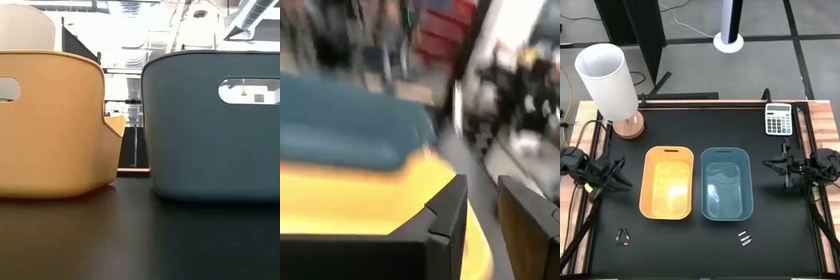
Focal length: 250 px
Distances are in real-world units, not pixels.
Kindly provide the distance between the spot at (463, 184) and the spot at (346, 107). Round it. 40 cm
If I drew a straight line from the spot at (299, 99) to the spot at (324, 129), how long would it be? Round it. 6 cm
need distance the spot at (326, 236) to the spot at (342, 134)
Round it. 45 cm
